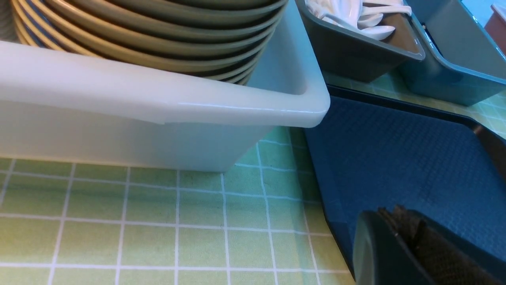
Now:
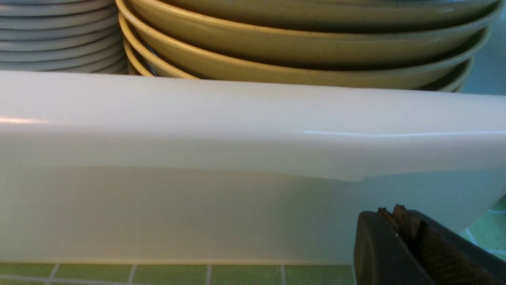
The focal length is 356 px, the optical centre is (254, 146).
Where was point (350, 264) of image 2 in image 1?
[177, 169]
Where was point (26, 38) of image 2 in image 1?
out of view
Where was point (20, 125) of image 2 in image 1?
out of view
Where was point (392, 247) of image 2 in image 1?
on the gripper
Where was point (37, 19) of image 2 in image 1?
out of view
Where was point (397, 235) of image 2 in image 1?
on the gripper
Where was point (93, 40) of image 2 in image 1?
out of view
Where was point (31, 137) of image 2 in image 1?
out of view
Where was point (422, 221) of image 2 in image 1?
on the gripper
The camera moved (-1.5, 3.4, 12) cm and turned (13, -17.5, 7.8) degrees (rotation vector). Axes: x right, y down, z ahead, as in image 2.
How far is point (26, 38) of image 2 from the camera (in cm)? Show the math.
Same point in image 1: out of view, so can't triangulate
Estimated depth ≈ 19.8 cm
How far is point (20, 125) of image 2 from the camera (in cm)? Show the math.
Same point in image 1: out of view, so can't triangulate
Estimated depth ≈ 12.0 cm
